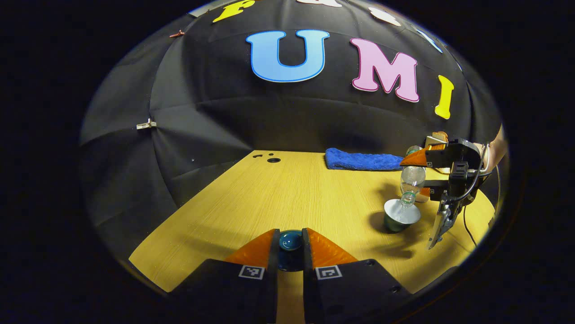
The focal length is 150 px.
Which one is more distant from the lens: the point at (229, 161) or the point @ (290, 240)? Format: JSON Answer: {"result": "point at (229, 161)"}
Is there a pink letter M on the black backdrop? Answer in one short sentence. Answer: Yes, there is a pink letter M on the backdrop.
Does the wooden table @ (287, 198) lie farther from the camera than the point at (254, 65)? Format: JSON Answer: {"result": false}
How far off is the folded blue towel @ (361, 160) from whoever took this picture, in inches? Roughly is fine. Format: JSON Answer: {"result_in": 21}
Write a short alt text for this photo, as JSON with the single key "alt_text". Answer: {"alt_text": "Fisheye view from a gripper over a table, with a second gripper at the right and colourful letters on a black backdrop"}
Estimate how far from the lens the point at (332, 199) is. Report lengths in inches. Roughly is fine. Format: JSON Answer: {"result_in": 13}
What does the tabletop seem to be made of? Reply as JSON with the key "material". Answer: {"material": "wood"}
